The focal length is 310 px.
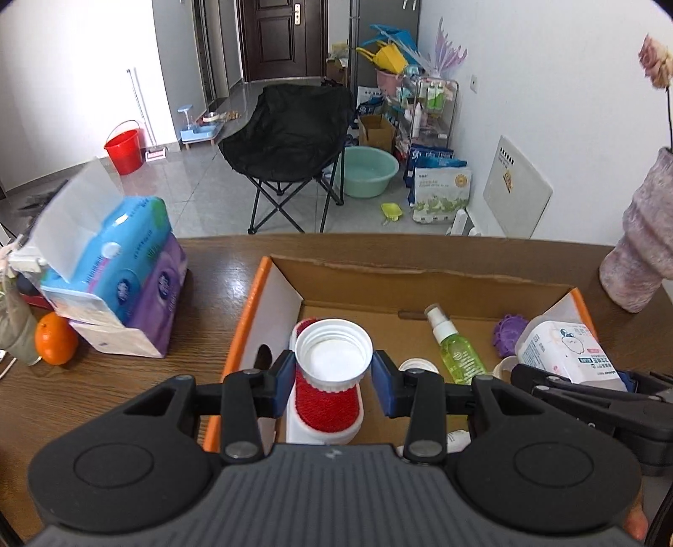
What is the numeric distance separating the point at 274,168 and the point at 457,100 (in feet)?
3.721

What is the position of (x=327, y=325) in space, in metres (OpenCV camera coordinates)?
(-0.004, 0.023, 0.159)

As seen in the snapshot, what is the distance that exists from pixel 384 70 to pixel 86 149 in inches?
106.84

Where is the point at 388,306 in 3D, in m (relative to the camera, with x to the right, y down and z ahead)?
(0.056, 0.027, 0.328)

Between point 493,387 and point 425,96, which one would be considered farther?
point 425,96

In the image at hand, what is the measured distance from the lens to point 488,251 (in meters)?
0.401

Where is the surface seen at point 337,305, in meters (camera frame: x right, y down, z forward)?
(0.002, 0.026, 0.333)

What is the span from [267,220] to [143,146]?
5.357 feet

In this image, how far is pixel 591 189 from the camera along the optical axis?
646 mm

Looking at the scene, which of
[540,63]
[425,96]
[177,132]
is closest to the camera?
[540,63]

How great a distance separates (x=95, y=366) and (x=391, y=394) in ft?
1.153

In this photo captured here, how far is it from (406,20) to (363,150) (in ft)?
4.594

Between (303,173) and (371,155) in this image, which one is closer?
(303,173)

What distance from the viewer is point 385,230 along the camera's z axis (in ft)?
5.104

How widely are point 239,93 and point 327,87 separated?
2.681 meters

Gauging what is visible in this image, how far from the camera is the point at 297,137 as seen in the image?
4.585 feet

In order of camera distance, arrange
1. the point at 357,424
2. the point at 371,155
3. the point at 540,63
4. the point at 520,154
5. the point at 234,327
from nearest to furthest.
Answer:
the point at 357,424, the point at 234,327, the point at 540,63, the point at 520,154, the point at 371,155

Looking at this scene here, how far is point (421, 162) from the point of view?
1.509 meters

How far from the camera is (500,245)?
0.409 meters

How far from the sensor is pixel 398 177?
185.0 cm

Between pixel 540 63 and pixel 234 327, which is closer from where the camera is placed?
pixel 234 327

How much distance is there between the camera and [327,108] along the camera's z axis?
1278mm

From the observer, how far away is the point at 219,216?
1649 mm
